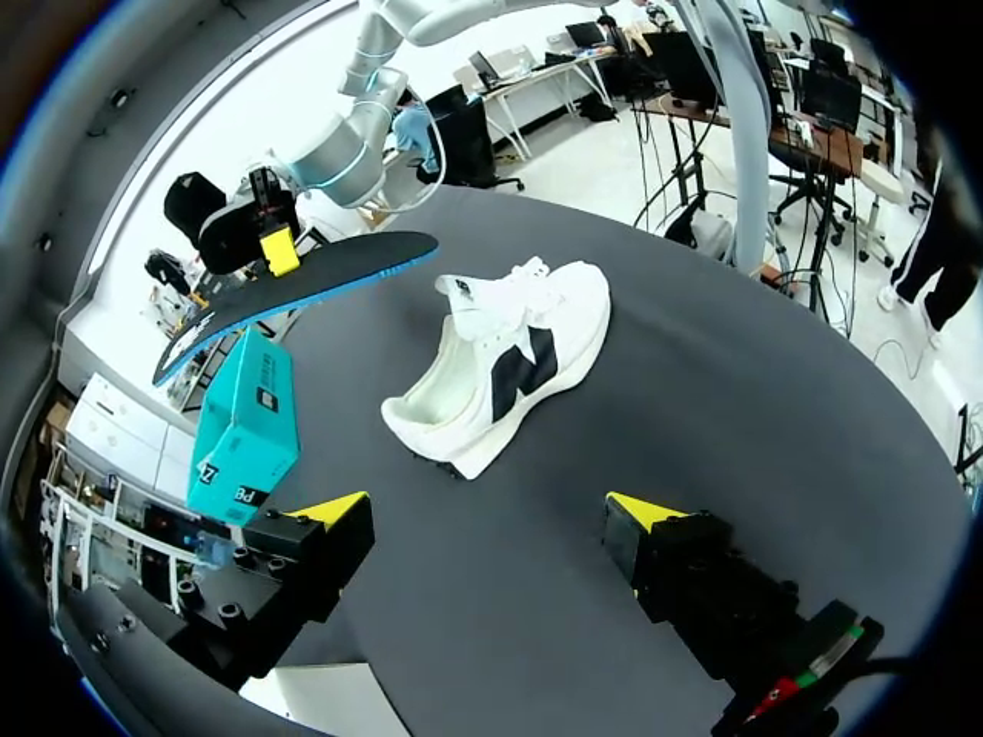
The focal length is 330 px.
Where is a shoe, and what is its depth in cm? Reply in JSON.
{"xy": [524, 333], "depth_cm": 31.0}
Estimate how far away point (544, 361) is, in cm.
31.8
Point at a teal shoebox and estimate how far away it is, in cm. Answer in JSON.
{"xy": [248, 446], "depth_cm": 45.3}
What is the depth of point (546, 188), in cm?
212.4
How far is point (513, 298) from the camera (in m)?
0.308
